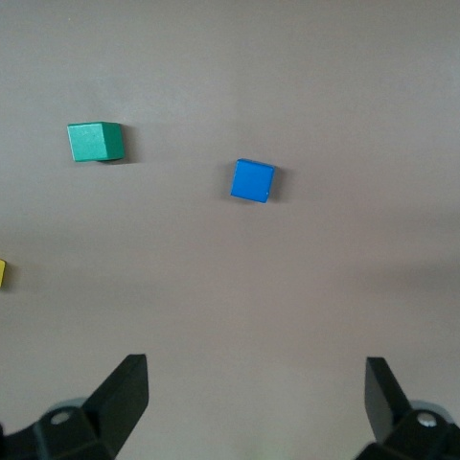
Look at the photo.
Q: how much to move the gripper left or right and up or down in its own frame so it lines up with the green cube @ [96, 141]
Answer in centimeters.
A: Left: 24.0 cm, then up: 14.1 cm.
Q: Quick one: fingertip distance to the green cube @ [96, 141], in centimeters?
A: 44.9 cm.
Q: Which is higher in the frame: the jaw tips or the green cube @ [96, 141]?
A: The green cube @ [96, 141].
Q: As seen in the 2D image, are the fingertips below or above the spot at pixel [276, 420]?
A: Above.
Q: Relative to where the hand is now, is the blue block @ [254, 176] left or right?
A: Left.
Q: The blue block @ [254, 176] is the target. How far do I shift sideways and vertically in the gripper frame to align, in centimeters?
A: Left: 2.7 cm, then up: 9.3 cm.
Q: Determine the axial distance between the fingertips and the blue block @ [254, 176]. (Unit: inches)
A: 13.6 in.
